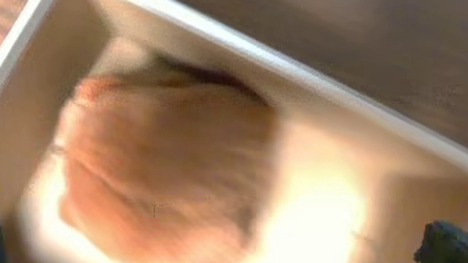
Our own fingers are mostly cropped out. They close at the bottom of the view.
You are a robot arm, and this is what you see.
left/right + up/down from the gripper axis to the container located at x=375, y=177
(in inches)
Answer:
Right by 3.7in, then down by 3.1in.
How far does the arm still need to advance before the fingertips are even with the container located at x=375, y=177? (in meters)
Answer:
0.137m.
